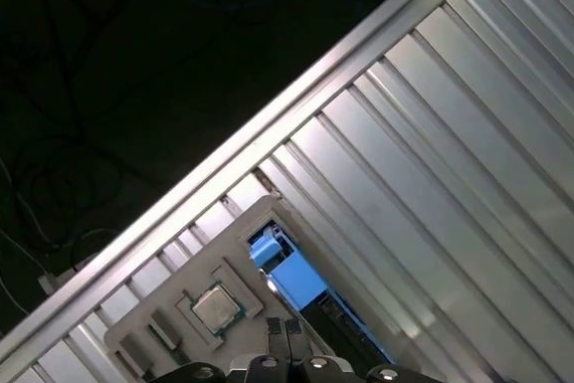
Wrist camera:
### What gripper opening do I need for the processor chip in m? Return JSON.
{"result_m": 0.033}

